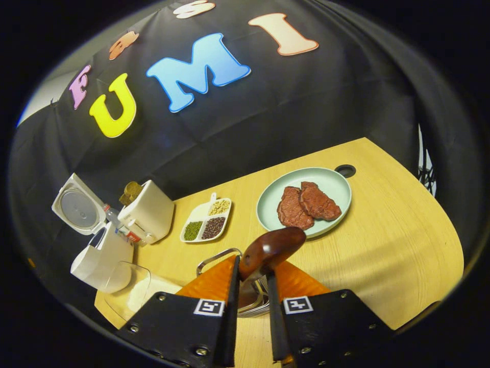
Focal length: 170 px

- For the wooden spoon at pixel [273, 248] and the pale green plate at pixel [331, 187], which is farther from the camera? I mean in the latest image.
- The pale green plate is farther.
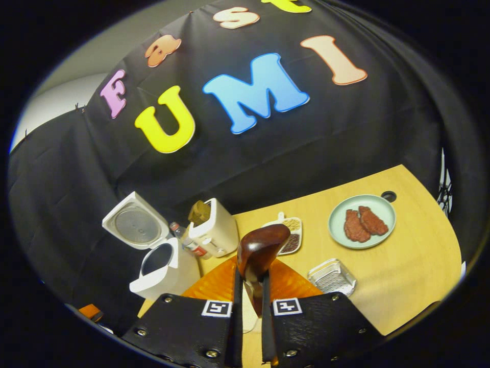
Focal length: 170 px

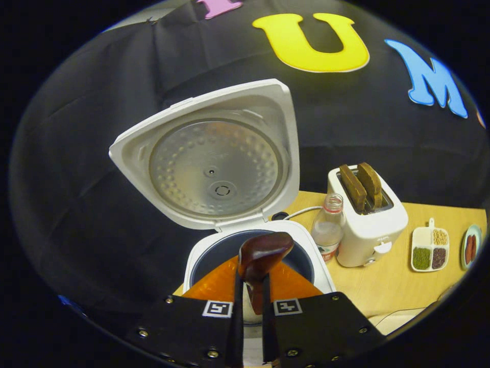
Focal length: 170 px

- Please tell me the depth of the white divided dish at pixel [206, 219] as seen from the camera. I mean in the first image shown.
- Around 43.3 cm.
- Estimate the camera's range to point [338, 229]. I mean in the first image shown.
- Depth: 24.0 cm.
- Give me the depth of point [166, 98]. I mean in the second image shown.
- Depth: 58.1 cm.
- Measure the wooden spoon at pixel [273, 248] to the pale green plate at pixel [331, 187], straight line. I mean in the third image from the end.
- Just about 28.4 cm.
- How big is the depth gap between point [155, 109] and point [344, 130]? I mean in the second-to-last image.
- 11.7 cm, approximately.
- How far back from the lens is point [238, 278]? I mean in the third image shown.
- Point [238, 278] sits about 9.3 cm away.
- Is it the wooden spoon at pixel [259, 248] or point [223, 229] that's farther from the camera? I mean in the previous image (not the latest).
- It's point [223, 229].
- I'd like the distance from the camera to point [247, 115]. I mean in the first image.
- I'd estimate 50.3 cm.
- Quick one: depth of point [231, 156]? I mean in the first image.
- Roughly 59.9 cm from the viewpoint.
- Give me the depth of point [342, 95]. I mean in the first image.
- 39.7 cm or so.
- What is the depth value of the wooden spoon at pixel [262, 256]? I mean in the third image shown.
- The depth is 8.2 cm.
